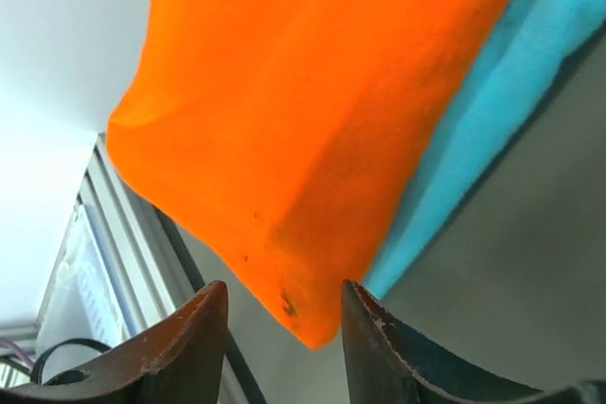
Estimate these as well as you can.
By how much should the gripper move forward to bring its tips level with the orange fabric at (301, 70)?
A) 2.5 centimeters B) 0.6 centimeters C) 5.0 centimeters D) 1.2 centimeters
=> C
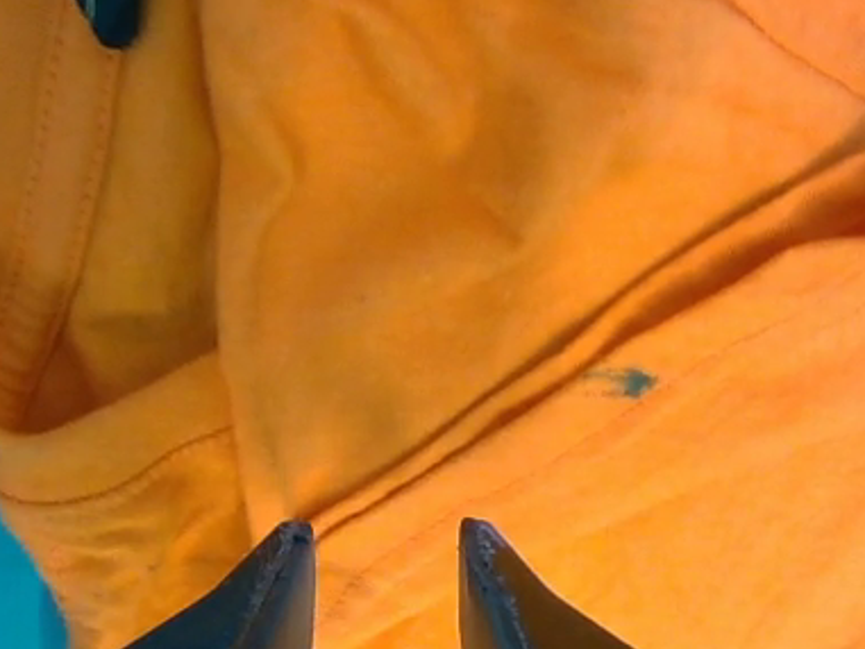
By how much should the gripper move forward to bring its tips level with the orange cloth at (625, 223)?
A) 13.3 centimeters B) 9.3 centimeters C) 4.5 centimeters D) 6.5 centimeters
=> C
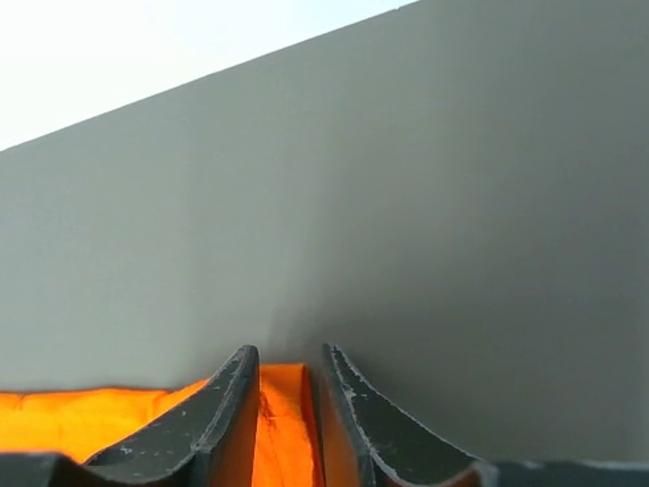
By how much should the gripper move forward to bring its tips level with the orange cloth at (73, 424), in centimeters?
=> 1.7 centimeters
